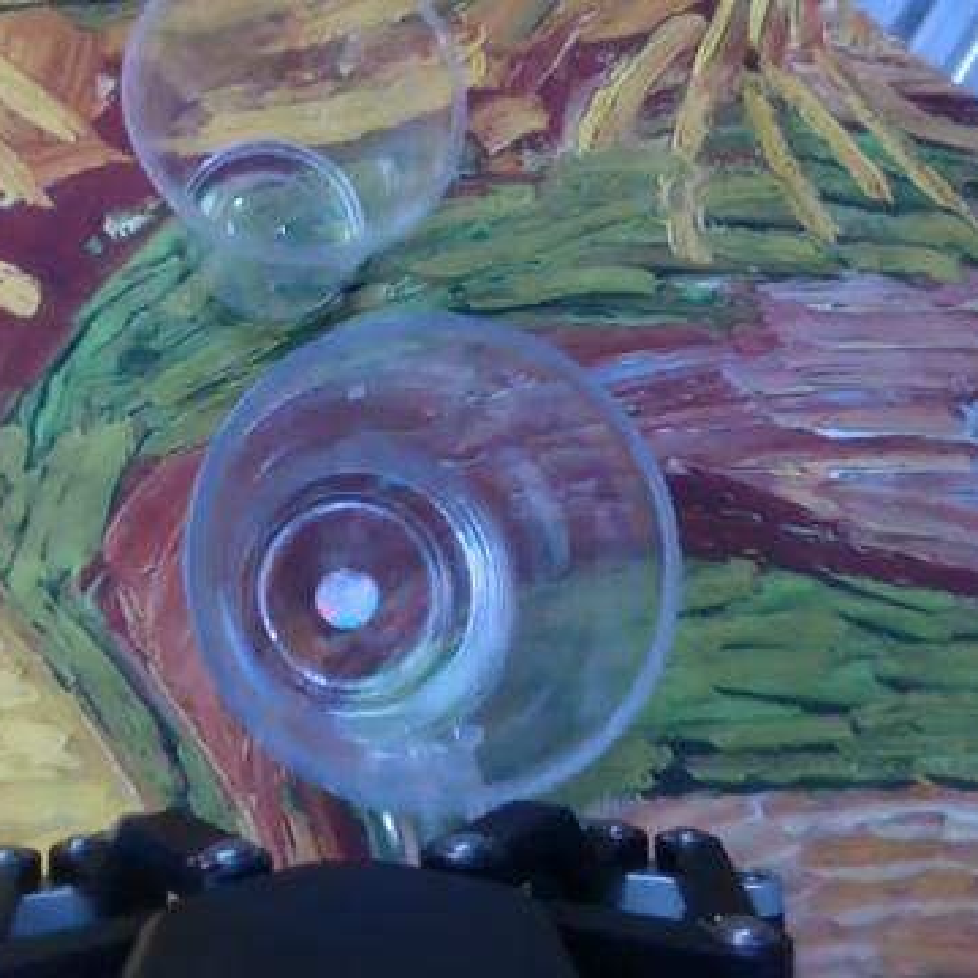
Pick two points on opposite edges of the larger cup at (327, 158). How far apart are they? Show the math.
Physical size: about 7.0 cm
Edges: (139, 158), (457, 158)
Size in pixels = 457 - 139 = 318 px
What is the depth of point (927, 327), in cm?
38.7
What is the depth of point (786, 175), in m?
0.387
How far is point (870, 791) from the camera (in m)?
0.361
